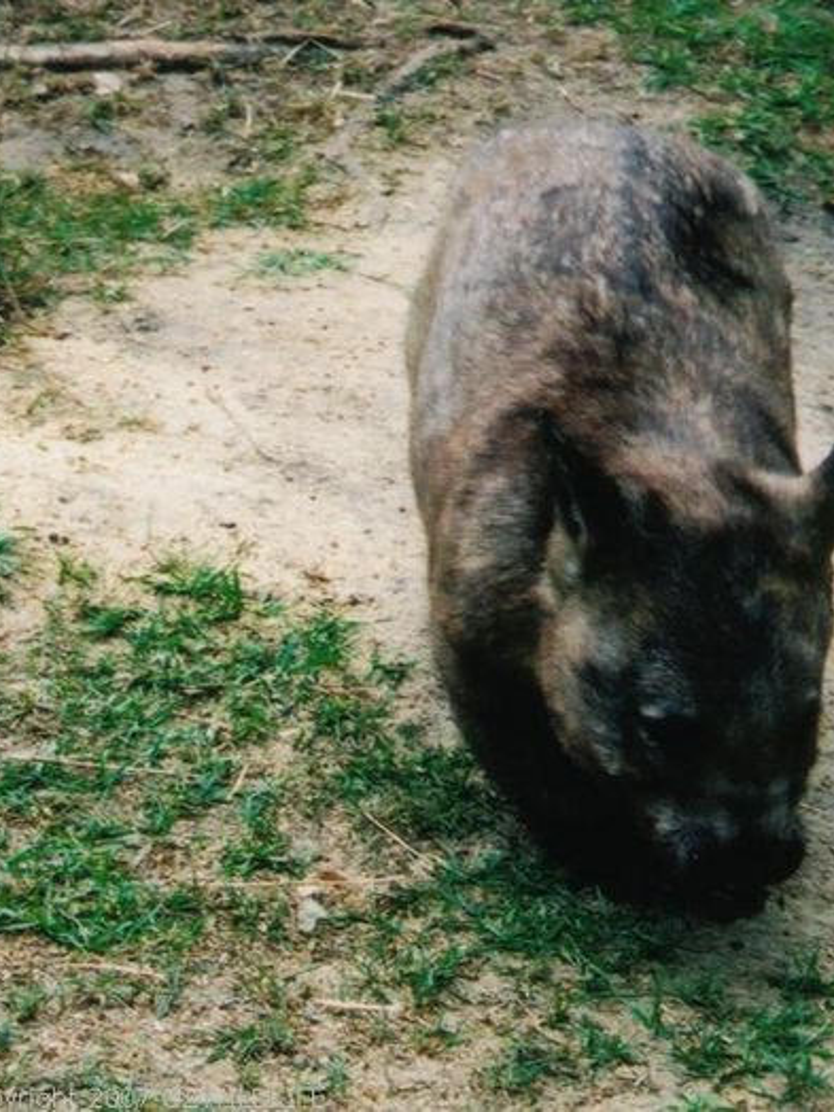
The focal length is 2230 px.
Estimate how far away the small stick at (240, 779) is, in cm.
464.6
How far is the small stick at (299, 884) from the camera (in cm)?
436.7
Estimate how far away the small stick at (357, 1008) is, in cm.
403.5
